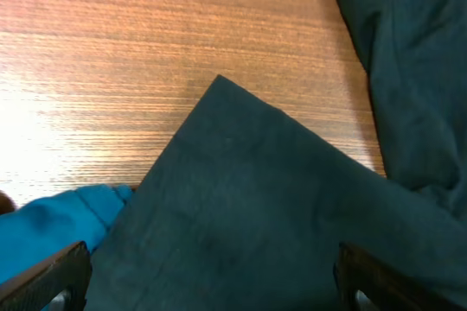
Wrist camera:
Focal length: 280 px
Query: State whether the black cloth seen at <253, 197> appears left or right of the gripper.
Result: right
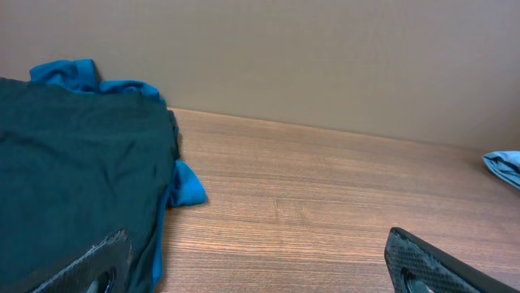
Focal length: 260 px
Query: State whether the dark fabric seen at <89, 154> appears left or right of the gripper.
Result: left
